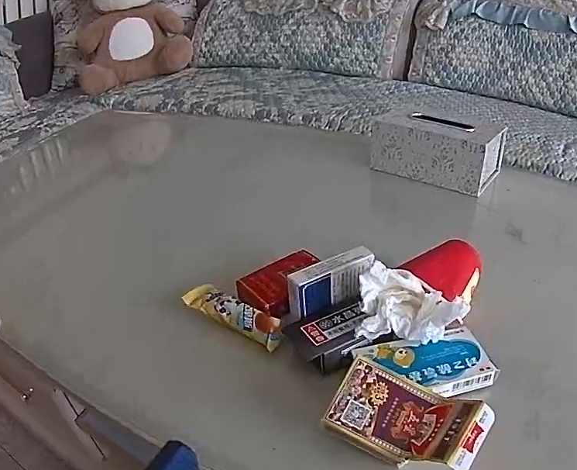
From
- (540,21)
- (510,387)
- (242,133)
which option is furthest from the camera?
(540,21)

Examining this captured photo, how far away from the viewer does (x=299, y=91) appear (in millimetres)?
1458

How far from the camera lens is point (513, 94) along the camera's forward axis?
4.483 feet

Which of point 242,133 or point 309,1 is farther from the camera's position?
point 309,1

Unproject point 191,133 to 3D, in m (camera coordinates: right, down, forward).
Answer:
(-0.209, -0.215, 0.985)

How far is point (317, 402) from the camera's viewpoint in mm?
371

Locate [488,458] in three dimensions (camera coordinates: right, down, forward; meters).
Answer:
(0.146, 0.166, 0.304)

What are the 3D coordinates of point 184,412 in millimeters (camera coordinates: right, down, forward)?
(-92, 143, 374)

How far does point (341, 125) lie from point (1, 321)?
91.5 centimetres

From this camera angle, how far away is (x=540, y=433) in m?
0.315

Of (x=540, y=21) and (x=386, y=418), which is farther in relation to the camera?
(x=540, y=21)

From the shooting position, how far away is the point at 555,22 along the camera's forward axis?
50.01 inches

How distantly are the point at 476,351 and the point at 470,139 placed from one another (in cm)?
38.0

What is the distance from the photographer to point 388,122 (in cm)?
70.9

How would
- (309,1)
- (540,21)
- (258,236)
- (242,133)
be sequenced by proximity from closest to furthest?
(258,236)
(242,133)
(540,21)
(309,1)

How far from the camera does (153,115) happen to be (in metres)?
1.146

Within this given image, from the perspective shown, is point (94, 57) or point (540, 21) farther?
point (94, 57)

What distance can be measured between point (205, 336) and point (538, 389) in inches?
12.35

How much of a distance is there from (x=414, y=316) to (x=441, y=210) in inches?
11.38

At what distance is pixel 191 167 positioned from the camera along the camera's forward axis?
81.6cm

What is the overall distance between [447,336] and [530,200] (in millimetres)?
378

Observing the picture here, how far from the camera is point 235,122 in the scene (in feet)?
3.325

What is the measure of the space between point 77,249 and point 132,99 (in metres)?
1.104
